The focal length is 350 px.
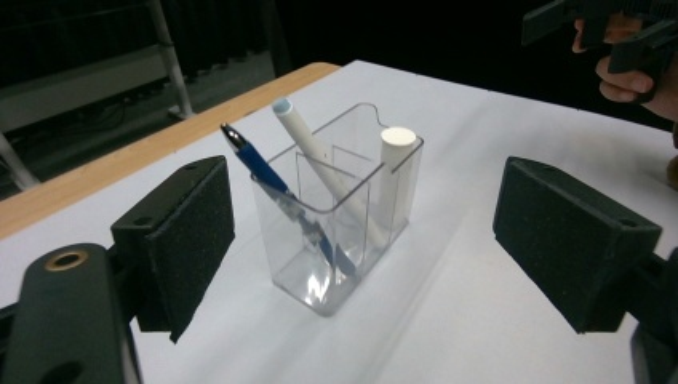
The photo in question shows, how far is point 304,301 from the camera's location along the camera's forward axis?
25.5 centimetres

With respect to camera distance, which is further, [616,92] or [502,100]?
[502,100]

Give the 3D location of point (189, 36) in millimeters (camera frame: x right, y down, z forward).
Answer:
(-965, -1007, 2224)

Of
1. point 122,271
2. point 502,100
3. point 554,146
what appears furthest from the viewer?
point 502,100

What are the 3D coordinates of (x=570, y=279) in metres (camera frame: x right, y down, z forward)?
(0.052, 0.020, 0.078)

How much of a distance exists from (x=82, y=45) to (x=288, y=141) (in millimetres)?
1896

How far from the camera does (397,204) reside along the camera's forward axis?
0.890ft

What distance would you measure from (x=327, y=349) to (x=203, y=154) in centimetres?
28.6

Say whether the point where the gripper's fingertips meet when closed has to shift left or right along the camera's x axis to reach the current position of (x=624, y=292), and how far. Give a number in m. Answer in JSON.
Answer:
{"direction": "right", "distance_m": 0.049}

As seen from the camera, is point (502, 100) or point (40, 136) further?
point (40, 136)

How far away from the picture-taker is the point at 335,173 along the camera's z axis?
232 millimetres

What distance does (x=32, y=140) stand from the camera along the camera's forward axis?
1.775m

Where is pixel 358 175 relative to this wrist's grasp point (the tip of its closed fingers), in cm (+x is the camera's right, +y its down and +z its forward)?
(0.6, -1.5, 16.1)

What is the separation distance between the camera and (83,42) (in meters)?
1.724

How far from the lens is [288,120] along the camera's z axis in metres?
0.221

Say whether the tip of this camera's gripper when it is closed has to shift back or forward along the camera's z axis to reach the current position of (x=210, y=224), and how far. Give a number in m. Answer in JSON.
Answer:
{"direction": "back", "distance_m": 0.022}

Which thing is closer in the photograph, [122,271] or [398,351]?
[122,271]

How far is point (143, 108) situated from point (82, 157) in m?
0.520

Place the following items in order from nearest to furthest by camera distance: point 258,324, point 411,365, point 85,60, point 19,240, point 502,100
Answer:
point 411,365, point 258,324, point 19,240, point 502,100, point 85,60

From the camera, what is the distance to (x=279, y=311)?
0.256 meters

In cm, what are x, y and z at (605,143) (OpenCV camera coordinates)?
(33.1, -6.1, 42.9)

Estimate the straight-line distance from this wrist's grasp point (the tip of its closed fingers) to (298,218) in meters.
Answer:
0.097

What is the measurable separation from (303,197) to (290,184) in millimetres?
17

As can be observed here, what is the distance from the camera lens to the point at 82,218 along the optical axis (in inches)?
13.12

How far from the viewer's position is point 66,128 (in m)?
1.821

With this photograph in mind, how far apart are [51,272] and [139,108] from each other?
2336mm

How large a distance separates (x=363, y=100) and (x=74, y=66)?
1.875m
